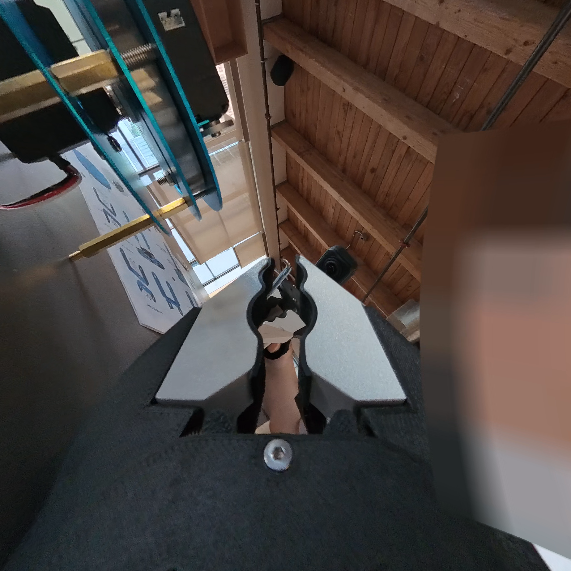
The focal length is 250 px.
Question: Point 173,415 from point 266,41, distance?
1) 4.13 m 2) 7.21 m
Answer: 1

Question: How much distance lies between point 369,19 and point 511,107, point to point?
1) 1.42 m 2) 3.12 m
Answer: 1

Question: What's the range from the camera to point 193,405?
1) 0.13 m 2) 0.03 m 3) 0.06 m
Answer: 3

